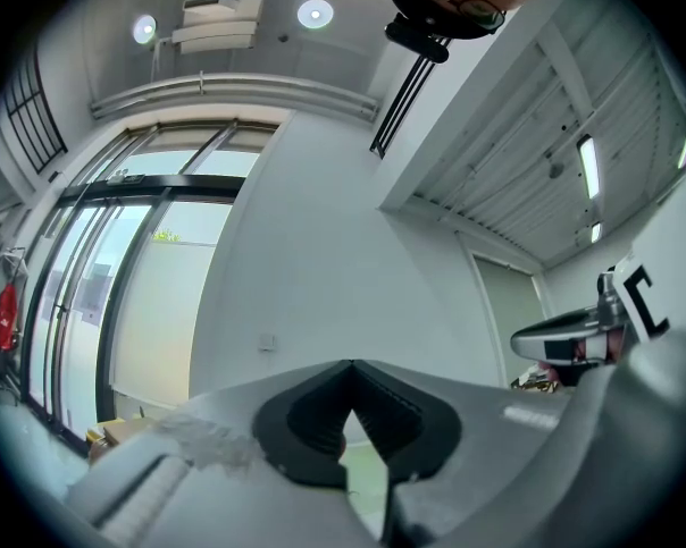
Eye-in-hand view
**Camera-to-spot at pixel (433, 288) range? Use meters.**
1.28m.

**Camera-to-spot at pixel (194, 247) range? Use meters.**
1.16m.

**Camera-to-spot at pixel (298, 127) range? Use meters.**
1.88m.

